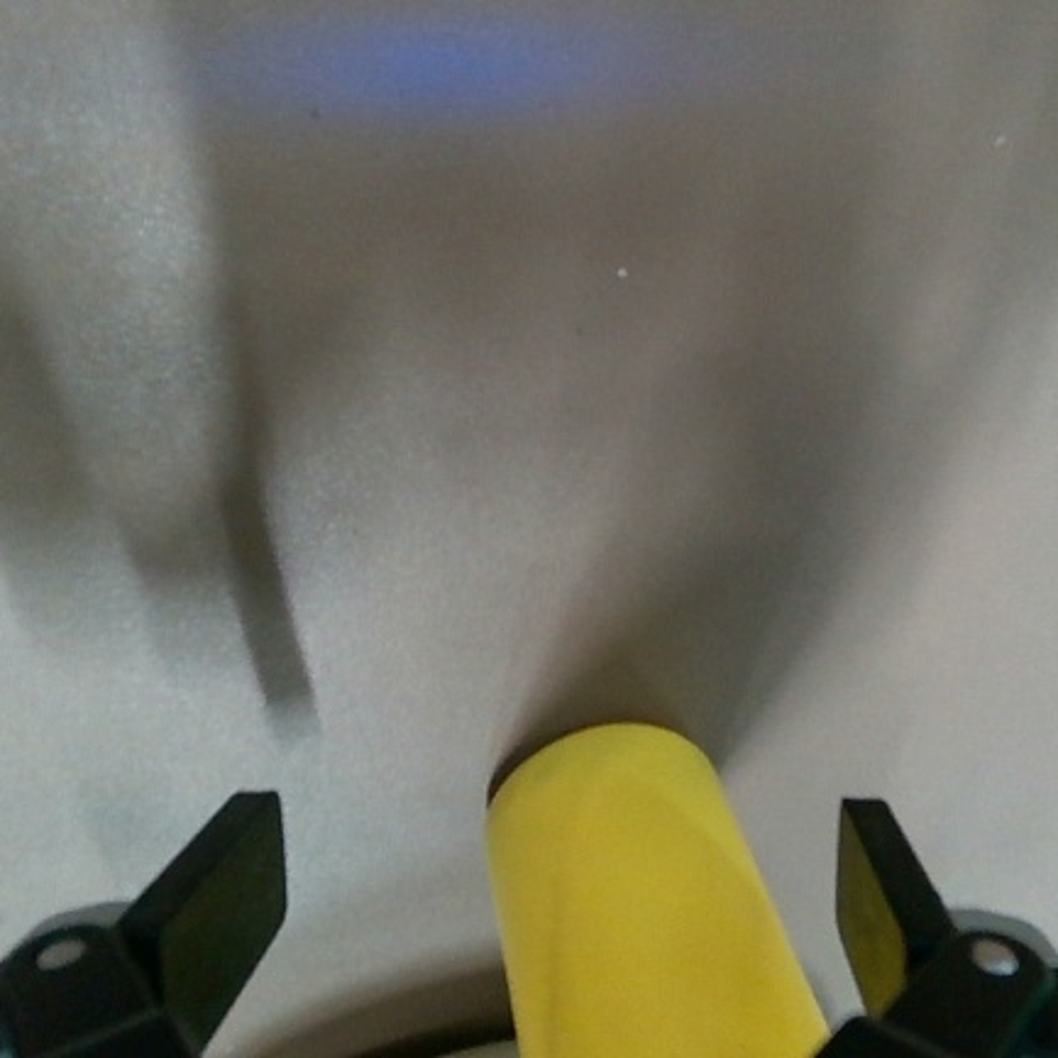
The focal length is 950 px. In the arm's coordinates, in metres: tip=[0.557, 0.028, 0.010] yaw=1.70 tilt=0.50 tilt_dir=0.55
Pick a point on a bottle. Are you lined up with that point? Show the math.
Bottle: pixel (636, 890)
Spot straight below the gripper: (566, 798)
Gap right in the picture ≈ 0.007 m
Gap up in the picture ≈ 0.008 m, after correcting for the viewing angle (in raw pixels, the point is below the landing spot)
Picture right, in the arm's axes = (cos(yaw), sin(yaw)) = (cos(1.70), sin(1.70)) = (-0.129, 0.992)
Picture up, in the arm's axes = (-sin(yaw), cos(yaw)) = (-0.992, -0.129)
Move = gap right × picture right + gap up × picture up = 0.007 × (-0.129, 0.992) + 0.008 × (-0.992, -0.129) = (-0.009, 0.006) m
Target = tip + move = (0.557, 0.028) + (-0.009, 0.006) = (0.548, 0.034) m
Distance to move = √((-0.009)² + 0.006²) = 0.011 m
Lined up (within 0.02 m)? 0.011 < 0.02, so yes
